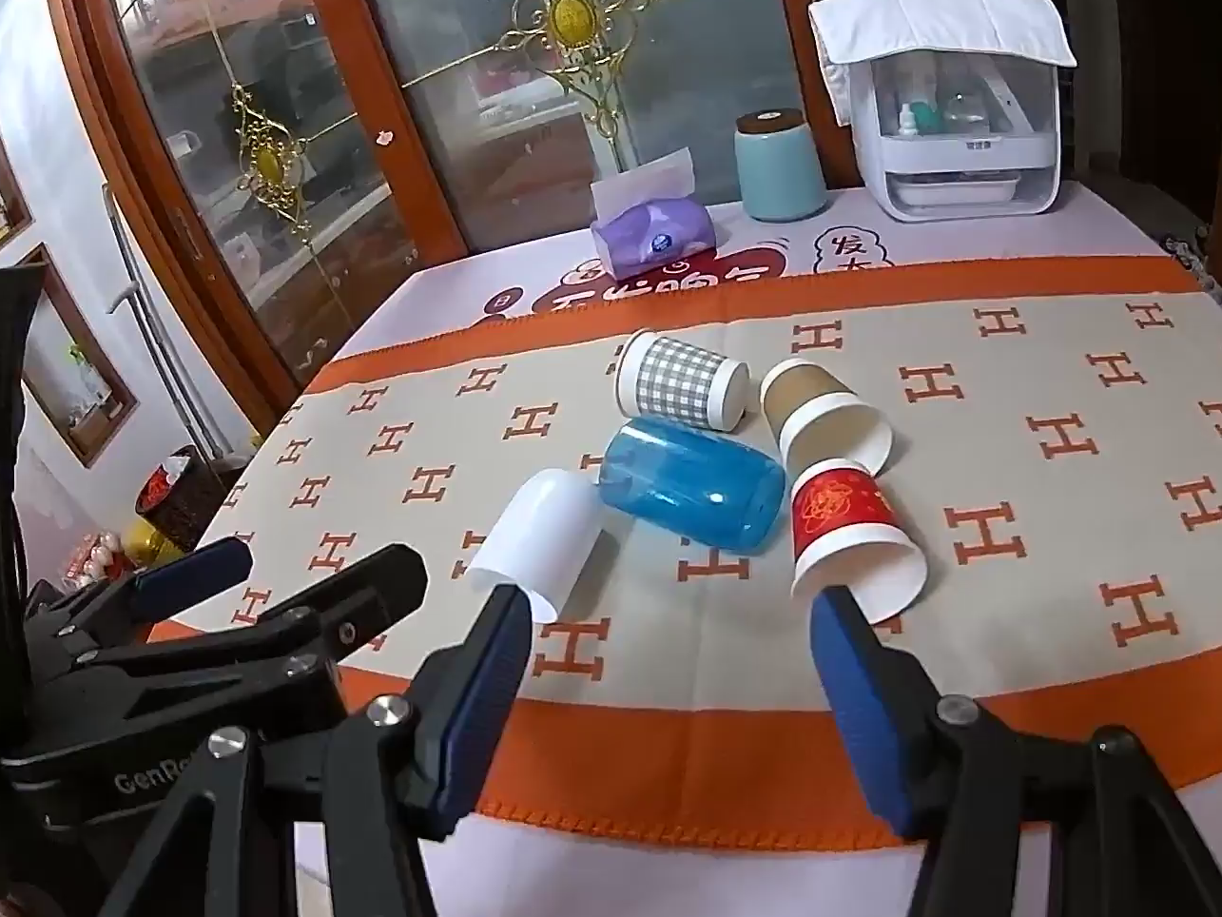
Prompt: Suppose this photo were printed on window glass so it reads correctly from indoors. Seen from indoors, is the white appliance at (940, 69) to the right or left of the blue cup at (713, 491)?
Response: Right.

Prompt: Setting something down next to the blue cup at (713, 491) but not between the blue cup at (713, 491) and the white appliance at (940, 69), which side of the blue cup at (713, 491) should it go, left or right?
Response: Left.

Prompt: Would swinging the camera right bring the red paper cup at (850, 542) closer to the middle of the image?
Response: Yes.

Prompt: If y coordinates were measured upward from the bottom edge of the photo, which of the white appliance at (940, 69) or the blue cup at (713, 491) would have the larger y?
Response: The white appliance.

